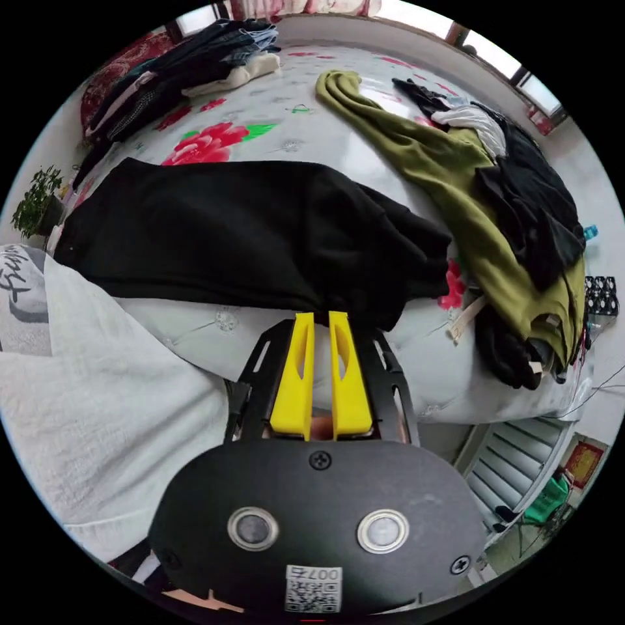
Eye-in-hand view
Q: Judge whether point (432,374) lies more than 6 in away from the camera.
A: yes
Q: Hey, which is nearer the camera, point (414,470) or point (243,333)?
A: point (414,470)
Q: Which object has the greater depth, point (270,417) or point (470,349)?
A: point (470,349)
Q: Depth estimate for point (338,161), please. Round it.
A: 8 in
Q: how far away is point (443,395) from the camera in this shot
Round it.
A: 8 in
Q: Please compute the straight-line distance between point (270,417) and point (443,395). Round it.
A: 10 in
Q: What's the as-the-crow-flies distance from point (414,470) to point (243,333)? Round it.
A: 7 in
